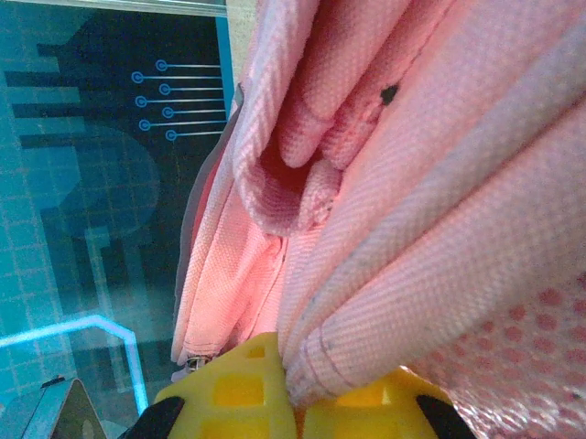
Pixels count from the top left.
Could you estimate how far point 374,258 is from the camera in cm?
6 cm.
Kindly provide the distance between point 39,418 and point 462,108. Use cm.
16 cm.
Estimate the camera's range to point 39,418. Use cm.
13 cm.
